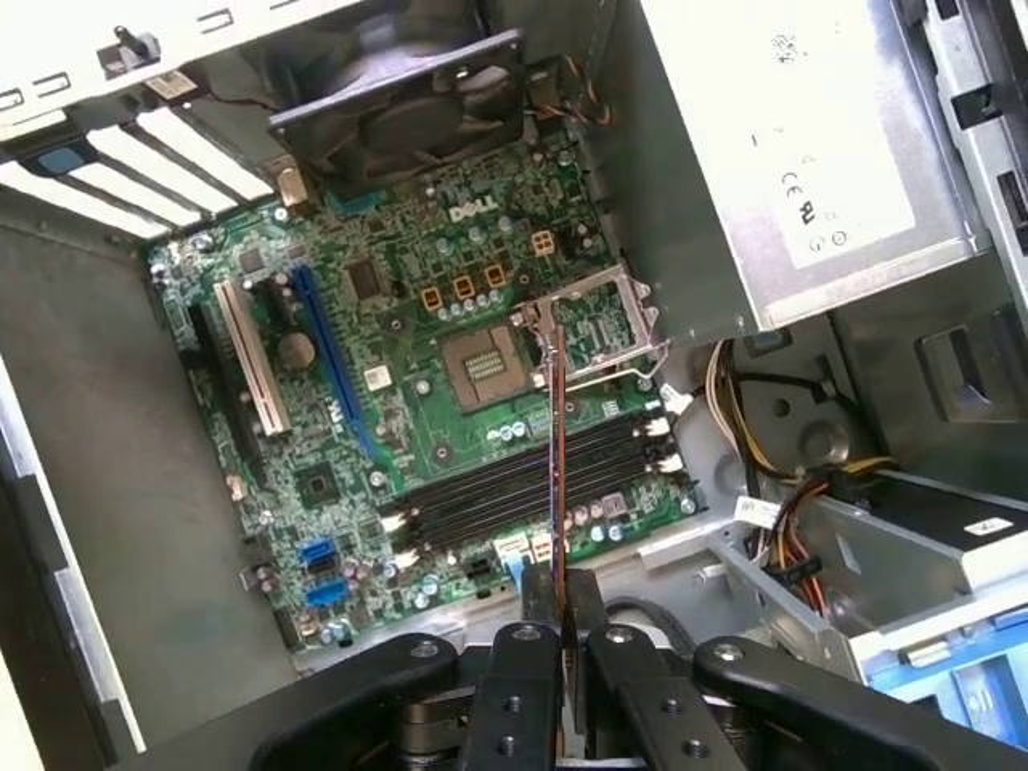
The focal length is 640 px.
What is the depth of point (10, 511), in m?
0.196
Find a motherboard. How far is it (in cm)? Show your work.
Pixel: (358, 336)
Endpoints: (217, 451), (652, 318)
Apparent size = √((652 − 217)² + (451 − 318)²) = 455 px
True size ≈ 24.7 cm
Distance from the camera = focal length × true size / apparent size = 640 × 24.7 / 455 = 34.7 cm
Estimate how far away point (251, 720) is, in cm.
8.5
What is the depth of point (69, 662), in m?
0.199
